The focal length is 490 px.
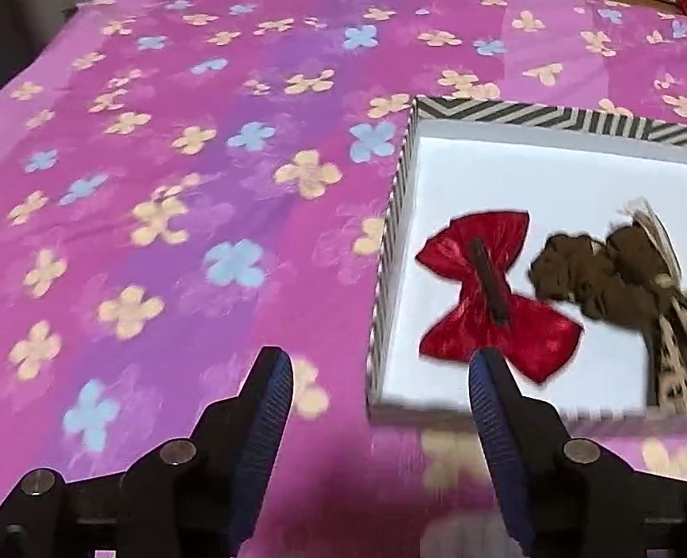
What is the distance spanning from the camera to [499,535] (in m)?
0.184

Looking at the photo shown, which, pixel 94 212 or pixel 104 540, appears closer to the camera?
pixel 104 540

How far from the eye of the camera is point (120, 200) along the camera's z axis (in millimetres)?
342

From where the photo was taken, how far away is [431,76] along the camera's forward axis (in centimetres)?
41.2

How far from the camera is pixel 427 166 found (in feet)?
1.074

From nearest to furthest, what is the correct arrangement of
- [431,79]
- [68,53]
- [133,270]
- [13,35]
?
[133,270], [431,79], [68,53], [13,35]

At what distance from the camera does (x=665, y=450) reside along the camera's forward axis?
0.626ft

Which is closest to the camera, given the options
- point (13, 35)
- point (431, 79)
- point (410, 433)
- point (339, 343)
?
point (410, 433)

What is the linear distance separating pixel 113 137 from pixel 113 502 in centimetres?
40.4

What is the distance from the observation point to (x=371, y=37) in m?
0.469

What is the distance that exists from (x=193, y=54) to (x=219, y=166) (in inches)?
8.81

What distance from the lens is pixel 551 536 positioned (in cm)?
6.2

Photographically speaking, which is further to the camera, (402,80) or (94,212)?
(402,80)

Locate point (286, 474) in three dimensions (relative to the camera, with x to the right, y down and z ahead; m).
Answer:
(-0.027, 0.091, 0.212)

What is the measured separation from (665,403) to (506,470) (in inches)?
6.12

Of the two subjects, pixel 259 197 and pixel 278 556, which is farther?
pixel 259 197

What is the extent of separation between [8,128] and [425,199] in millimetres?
475

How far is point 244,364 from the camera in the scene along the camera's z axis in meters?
0.250

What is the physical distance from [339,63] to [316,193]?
0.638ft

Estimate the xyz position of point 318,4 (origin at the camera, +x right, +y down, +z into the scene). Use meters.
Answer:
(-0.037, -0.348, 0.552)

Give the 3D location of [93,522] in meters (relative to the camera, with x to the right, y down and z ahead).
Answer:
(-0.043, 0.042, 0.068)

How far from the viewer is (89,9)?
0.584m

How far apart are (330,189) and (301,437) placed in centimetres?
17.0
